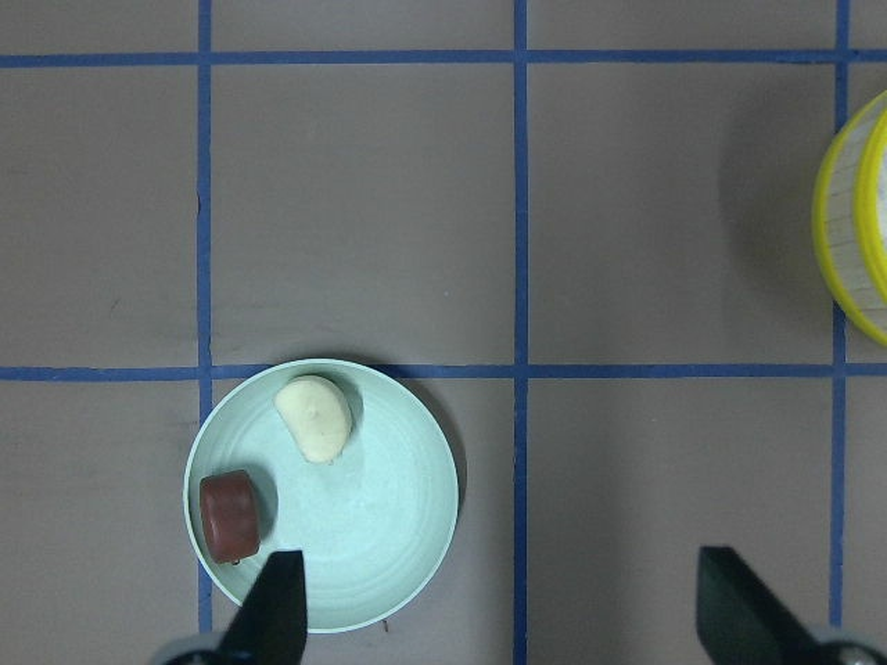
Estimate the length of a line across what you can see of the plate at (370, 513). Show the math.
Physical span ≈ 20.0 cm
Edge pixels: (194, 443), (449, 541)
Span in pixels = sqrt((449 - 194)^2 + (541 - 443)^2) = 273 px
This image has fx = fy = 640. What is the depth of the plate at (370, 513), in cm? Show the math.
Depth = focal length * physical span / span in pixels = 640 * 20.0 / 273 = 46.9 cm
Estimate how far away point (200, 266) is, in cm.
49.1
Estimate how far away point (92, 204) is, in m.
0.491
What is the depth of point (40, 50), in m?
0.491
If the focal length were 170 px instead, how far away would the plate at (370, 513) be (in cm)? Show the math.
Depth = focal length * physical span / span in pixels = 170 * 20.0 / 273 = 12.5 cm
